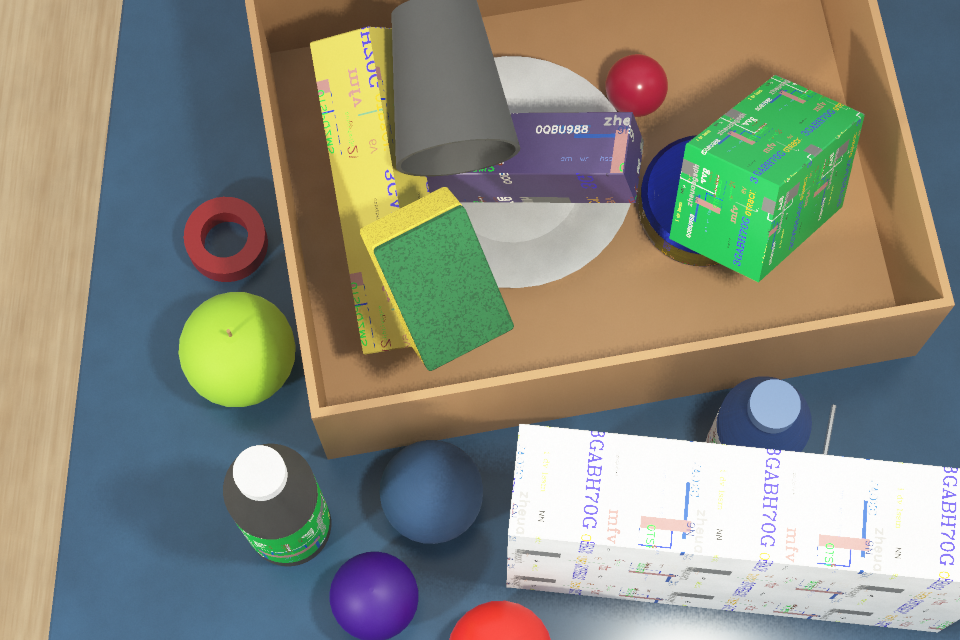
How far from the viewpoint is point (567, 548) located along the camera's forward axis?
1.13 metres

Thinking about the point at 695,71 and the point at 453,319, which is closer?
the point at 453,319

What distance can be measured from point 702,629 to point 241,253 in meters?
0.40

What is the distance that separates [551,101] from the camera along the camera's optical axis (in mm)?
1380

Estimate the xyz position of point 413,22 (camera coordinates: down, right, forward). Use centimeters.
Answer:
(-18.5, -4.1, 124.3)

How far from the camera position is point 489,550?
1.31 m

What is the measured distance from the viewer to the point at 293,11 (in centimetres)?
134.6

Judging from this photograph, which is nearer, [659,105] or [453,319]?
[453,319]

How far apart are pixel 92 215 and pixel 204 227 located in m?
0.83

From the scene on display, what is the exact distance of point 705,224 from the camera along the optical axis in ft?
4.08

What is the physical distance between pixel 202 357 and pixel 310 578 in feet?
0.53

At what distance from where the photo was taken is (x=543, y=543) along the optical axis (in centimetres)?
112.5

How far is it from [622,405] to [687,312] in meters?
0.08

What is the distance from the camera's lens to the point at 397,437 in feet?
4.26

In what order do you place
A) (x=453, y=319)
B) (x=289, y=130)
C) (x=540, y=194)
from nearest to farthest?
1. (x=453, y=319)
2. (x=540, y=194)
3. (x=289, y=130)

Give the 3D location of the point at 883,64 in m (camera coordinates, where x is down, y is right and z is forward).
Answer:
(-0.163, 0.257, 1.273)

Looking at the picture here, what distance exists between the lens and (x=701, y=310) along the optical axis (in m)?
1.35
